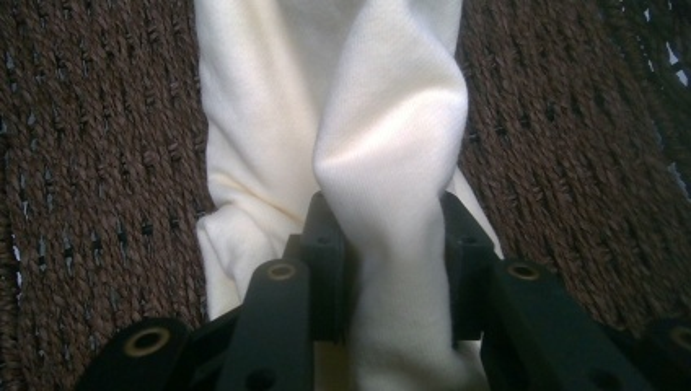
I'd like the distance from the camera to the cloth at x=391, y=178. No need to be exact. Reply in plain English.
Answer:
The depth of the cloth at x=391, y=178 is 8 centimeters.
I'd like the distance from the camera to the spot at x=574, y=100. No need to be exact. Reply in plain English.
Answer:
The depth of the spot at x=574, y=100 is 13 centimeters.
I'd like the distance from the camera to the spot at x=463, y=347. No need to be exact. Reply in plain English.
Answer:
The depth of the spot at x=463, y=347 is 8 centimeters.
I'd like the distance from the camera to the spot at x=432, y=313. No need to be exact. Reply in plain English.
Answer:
The depth of the spot at x=432, y=313 is 8 centimeters.
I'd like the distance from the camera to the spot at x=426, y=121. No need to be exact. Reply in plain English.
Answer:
The depth of the spot at x=426, y=121 is 8 centimeters.
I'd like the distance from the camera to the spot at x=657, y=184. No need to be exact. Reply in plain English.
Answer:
The depth of the spot at x=657, y=184 is 13 centimeters.
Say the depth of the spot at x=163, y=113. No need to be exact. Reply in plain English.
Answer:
The spot at x=163, y=113 is at a depth of 14 centimeters.
